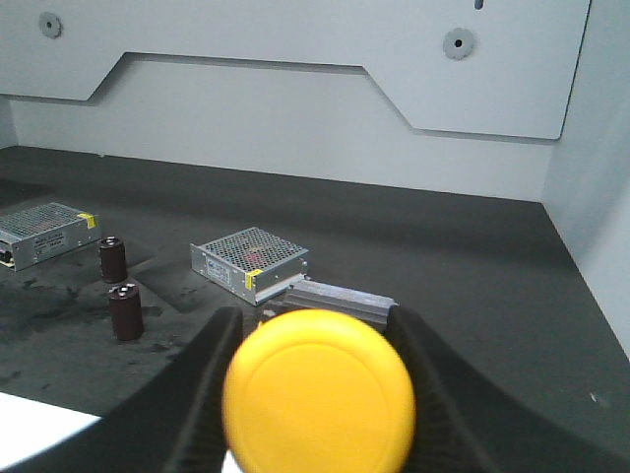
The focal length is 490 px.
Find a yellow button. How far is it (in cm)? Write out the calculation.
Location: (318, 391)
Edges: (223, 391), (411, 391)
Apparent span = 411 − 223 = 188 px
Physical span ≈ 3.6 cm
Depth = focal length × physical span / apparent span = 490 × 3.6 / 188 = 9.4 cm
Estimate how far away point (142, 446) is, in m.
0.06
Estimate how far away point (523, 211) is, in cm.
90.8
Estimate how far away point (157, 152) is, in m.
1.13
